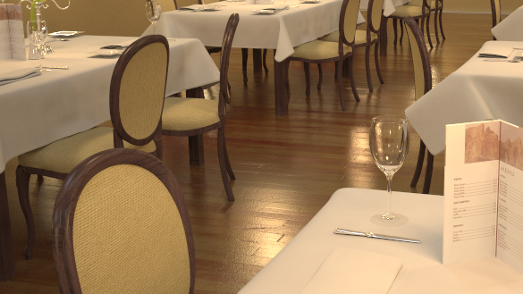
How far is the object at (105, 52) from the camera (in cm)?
403.1
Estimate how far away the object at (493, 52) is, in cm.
400.1
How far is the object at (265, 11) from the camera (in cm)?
595.0
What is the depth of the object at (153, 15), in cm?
450.0
